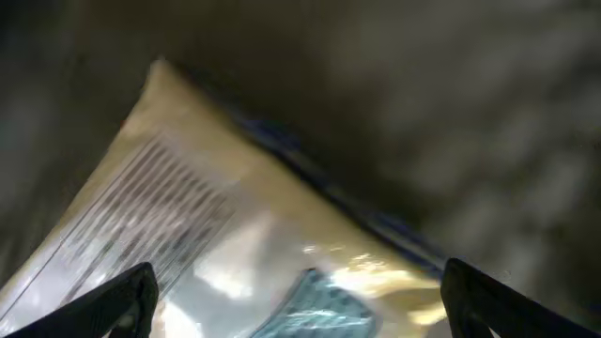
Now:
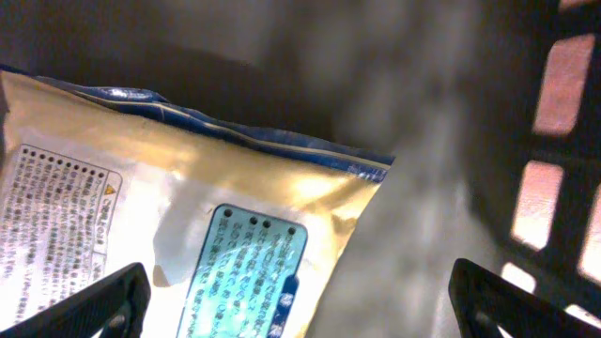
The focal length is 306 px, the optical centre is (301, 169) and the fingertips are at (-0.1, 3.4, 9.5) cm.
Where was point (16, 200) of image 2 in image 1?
[122, 190]
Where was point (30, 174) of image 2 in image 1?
[148, 170]
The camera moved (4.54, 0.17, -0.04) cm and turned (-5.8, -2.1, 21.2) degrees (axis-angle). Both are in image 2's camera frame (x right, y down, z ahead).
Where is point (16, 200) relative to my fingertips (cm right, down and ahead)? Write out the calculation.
In image 1: (122, 190)
Lens distortion: small
Corrected for the turn = (122, 190) rotated by (5.8, 2.1, -21.2) degrees = (152, 219)
Disparity in x = 152 − 16 = 136 px
Pixels from centre = 152 − 301 = -149 px
Depth = (focal length × move right − pixels from centre × move ahead) / disparity = (306 × 4.54 − (-149) × (-0.04)) / 136 = (1389.24 − 5.96) / 136 = 1383.28 / 136 = 10.2 cm
Right of the camera = (x − centre x) × depth / focal length = (16 − 301) × 10.2 / 306 = -9.5 cm
Down from the camera = (y − centre y) × depth / focal length = (200 − 169) × 10.2 / 306 = 1.0 cm
Offset = (right, down, depth) − fingertips = (-9.5, 1.0, 10.2) − (-0.1, 3.4, 9.5) = (-9.4, -2.4, 0.7) cm
Between the fingers? no
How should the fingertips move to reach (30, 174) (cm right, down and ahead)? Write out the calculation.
In image 1: (148, 170)
Lens distortion: small
Corrected for the turn = (148, 170) rotated by (5.8, 2.1, -21.2) degrees = (167, 192)
Disparity in x = 167 − 30 = 137 px
Pixels from centre = 167 − 301 = -134 px
Depth = (focal length × move right − pixels from centre × move ahead) / disparity = (306 × 4.54 − (-134) × (-0.04)) / 137 = (1389.24 − 5.36) / 137 = 1383.88 / 137 = 10.1 cm
Right of the camera ≈ -9.1 cm
Down from the camera ≈ 0.1 cm
Offset = (right, down, depth) − fingertips = (-9.1, 0.1, 10.1) − (-0.1, 3.4, 9.5) = (-9.0, -3.3, 0.6) cm
Between the fingers? no
